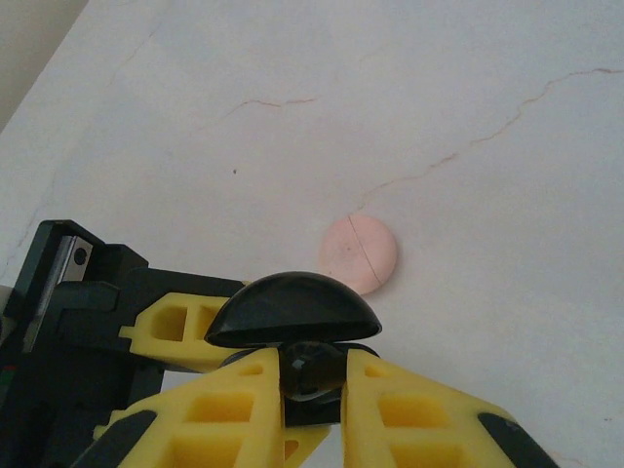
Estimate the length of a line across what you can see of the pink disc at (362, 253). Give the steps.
Real size ≈ 4.6 cm
Endpoints: (327, 233), (393, 270)
Size in pixels = √((393 - 327)² + (270 - 233)²) = 76 px
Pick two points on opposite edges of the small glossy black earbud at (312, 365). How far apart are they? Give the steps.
Real size ≈ 1.4 cm
Endpoints: (311, 341), (315, 398)
Size in pixels = √((315 - 311)² + (398 - 341)²) = 57 px
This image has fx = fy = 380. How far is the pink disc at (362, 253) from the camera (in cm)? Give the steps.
Distance = focal length · real size / size in pixels = 380 · 4.6 / 76 = 23.0 cm
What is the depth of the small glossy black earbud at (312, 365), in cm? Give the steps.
Distance = focal length · real size / size in pixels = 380 · 1.4 / 57 = 9.3 cm
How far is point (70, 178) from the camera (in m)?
0.411
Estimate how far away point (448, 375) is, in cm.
19.8
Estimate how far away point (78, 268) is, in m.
0.131
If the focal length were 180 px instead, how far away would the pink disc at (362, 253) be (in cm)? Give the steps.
Distance = focal length · real size / size in pixels = 180 · 4.6 / 76 = 10.9 cm
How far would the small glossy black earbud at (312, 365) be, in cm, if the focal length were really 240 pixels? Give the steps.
Distance = focal length · real size / size in pixels = 240 · 1.4 / 57 = 5.9 cm
